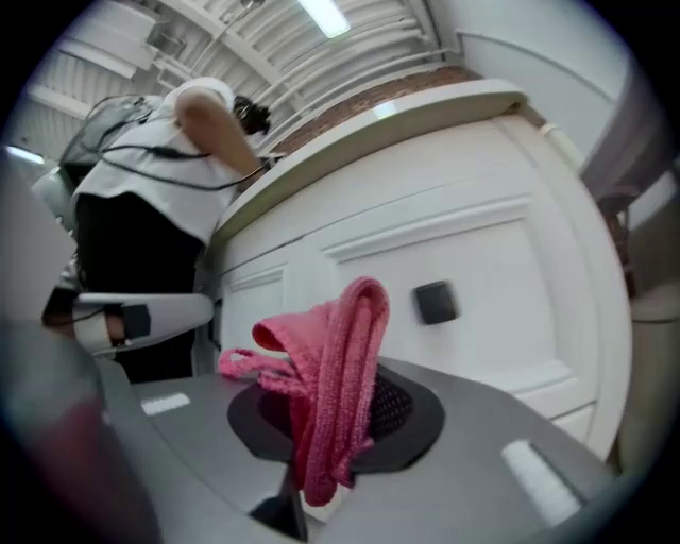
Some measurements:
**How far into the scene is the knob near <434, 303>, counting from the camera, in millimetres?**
111 mm.

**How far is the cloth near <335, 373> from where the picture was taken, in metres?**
0.07 m.

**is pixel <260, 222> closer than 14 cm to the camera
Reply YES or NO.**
NO.

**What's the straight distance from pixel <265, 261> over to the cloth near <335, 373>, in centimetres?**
23 cm.

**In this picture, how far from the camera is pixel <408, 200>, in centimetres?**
15 cm.

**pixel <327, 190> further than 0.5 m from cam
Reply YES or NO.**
NO.

